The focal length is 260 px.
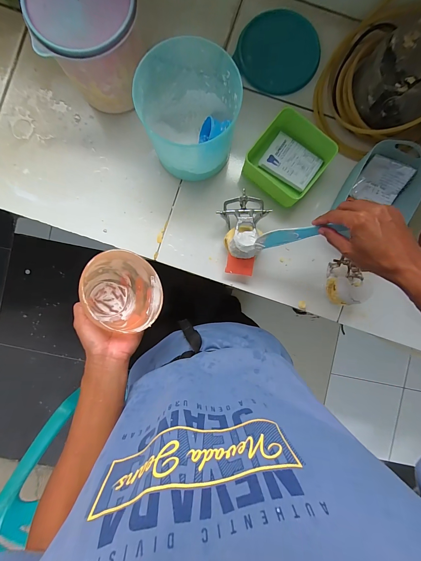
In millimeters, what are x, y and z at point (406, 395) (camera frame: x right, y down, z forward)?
(1039, 611, 1358)

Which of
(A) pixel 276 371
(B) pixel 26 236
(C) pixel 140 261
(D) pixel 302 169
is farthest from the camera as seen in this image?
(B) pixel 26 236

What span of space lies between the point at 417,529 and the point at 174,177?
22.30 inches

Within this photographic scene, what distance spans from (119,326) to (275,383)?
9.63 inches

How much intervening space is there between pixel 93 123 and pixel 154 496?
2.060 ft

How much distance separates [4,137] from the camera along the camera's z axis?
52.4cm

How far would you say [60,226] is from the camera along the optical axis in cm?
52.9

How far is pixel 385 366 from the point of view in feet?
4.725

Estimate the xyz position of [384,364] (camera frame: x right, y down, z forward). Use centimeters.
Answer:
(98.1, 47.6, 144.7)

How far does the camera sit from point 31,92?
53.1 cm

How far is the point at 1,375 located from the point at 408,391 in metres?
2.192

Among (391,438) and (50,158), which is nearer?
(50,158)

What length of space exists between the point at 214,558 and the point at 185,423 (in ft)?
0.349

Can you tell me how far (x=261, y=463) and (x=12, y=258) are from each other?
5.306 ft

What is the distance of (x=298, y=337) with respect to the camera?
1.360m

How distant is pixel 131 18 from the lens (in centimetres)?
38.0

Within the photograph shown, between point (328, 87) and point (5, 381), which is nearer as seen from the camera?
point (328, 87)

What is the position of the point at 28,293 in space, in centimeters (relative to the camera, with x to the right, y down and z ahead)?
(-97.5, 7.2, 137.8)

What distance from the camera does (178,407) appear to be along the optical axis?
0.273 meters

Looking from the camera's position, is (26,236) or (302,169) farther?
(26,236)

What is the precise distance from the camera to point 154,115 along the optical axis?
47.1cm

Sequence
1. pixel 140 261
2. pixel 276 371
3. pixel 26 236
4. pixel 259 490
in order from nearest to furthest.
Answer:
pixel 259 490, pixel 276 371, pixel 140 261, pixel 26 236

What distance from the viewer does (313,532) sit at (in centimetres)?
16.0
